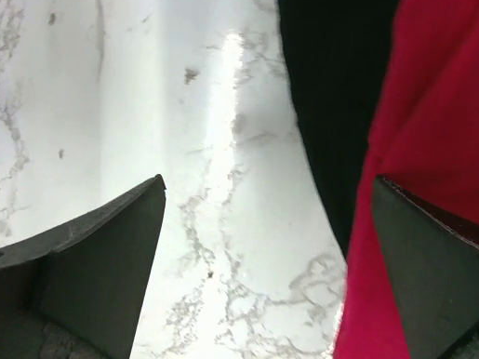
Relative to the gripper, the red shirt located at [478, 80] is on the right.
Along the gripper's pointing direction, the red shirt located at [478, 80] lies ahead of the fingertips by 0.020 metres.
